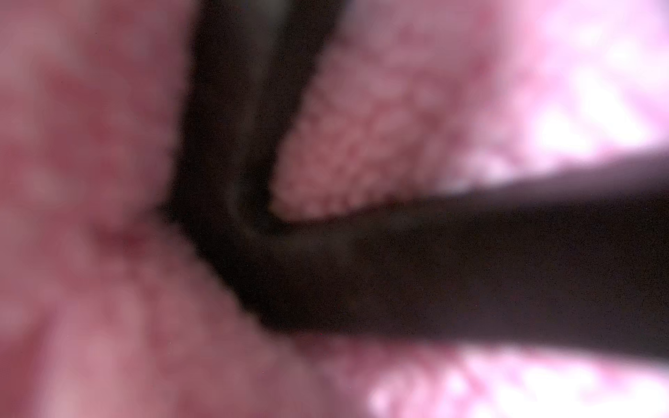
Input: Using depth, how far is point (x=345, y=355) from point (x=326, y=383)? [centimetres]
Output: 0.5 centimetres
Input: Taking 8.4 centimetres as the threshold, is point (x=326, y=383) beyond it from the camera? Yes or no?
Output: no
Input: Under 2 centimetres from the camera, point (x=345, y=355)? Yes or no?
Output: no
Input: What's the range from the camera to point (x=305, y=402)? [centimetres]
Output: 3.6 centimetres
